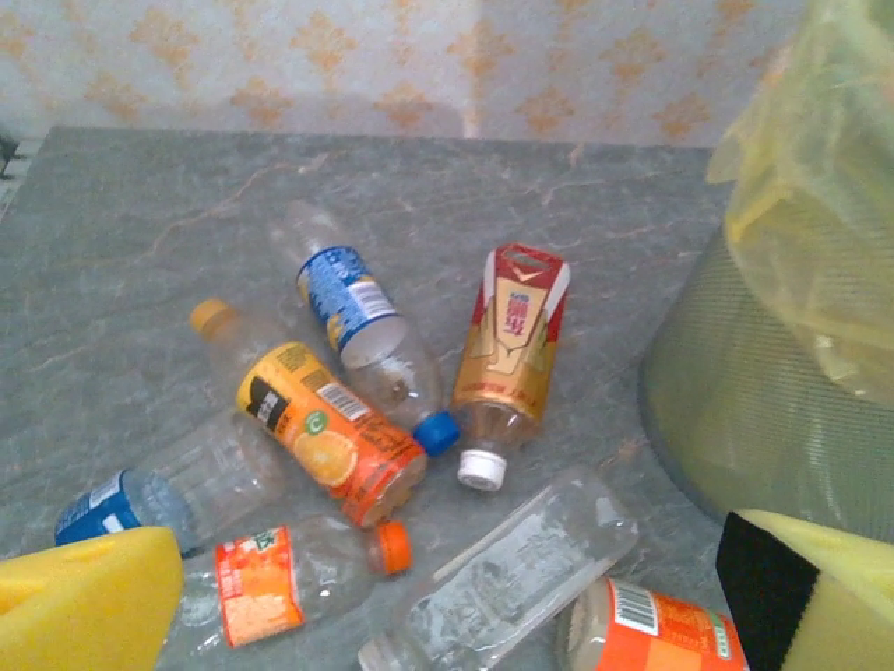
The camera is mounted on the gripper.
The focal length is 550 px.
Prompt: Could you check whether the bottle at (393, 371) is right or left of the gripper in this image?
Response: left

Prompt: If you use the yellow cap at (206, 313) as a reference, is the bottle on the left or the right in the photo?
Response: right

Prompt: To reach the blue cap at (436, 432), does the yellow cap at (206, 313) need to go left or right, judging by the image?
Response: right

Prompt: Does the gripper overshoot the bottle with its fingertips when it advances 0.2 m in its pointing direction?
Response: no

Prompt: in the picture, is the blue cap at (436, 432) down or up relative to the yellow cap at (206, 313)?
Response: down

